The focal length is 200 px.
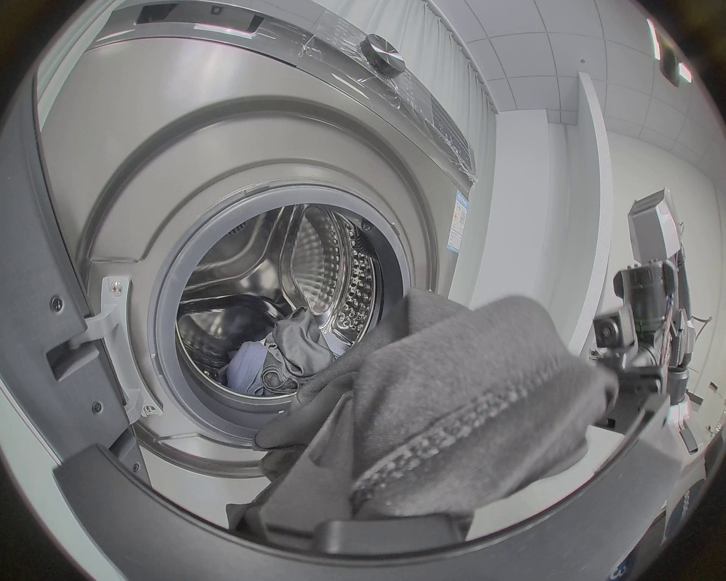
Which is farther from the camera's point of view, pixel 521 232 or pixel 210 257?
pixel 521 232

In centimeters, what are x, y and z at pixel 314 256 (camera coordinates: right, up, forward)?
(-12.6, 9.1, 50.5)

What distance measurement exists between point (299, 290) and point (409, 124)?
41.7 cm

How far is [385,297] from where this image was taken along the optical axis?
318 millimetres

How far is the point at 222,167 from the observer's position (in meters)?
0.11

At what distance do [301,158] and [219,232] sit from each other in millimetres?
92

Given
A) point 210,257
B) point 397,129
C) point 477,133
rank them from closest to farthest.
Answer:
point 397,129, point 210,257, point 477,133

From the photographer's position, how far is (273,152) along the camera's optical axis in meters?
0.13

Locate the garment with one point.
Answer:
(468,401)

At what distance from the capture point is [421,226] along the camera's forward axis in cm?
27.4

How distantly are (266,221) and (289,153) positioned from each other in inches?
11.31

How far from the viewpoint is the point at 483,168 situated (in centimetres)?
172.4

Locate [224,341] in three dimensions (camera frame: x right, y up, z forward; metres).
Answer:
(-0.330, -0.121, 0.404)

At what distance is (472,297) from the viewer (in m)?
2.30

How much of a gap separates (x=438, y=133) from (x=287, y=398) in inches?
18.24

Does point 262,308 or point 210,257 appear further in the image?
point 262,308

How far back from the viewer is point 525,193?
179.5 cm

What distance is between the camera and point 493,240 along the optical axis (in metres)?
2.10
